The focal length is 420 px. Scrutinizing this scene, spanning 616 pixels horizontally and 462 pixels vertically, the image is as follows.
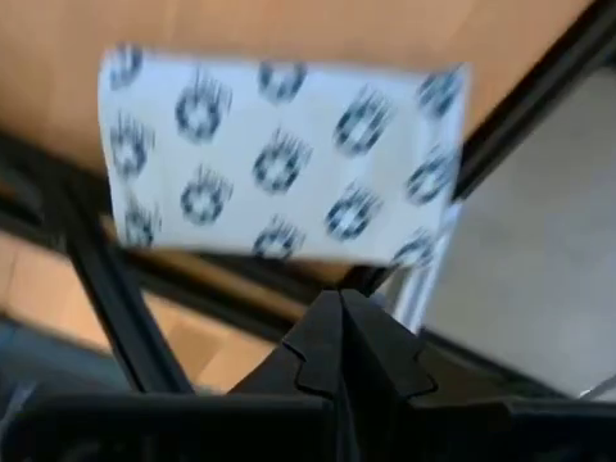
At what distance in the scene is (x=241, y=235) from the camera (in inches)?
10.01

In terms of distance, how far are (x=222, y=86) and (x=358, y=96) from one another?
0.246ft

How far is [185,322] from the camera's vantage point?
1.200ft

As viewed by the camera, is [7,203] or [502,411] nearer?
[502,411]

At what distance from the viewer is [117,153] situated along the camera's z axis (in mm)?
230

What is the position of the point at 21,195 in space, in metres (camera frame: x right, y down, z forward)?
(-0.198, -0.024, 0.274)

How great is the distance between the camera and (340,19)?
0.235 metres

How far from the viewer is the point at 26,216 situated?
290 millimetres

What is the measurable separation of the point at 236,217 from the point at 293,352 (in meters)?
0.186

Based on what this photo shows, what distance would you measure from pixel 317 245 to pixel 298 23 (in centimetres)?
13.0

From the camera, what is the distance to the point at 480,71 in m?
0.255

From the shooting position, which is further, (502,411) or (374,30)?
(374,30)

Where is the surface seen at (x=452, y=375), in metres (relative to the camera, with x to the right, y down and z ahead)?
(0.021, 0.021, 0.062)

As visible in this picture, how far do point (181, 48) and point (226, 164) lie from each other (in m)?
0.075

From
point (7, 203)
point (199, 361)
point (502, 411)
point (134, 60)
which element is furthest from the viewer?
point (199, 361)

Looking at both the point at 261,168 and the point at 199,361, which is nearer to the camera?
the point at 261,168

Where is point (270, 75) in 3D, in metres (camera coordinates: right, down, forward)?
(-0.021, -0.085, 0.227)

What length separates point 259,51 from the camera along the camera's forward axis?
244mm

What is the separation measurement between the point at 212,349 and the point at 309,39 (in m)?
0.286

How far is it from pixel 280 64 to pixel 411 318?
0.610ft

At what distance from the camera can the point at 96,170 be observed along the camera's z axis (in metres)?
0.284

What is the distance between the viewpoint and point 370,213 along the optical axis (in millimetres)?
254

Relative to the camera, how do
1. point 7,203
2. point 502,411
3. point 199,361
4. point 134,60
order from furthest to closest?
point 199,361 > point 7,203 > point 134,60 > point 502,411
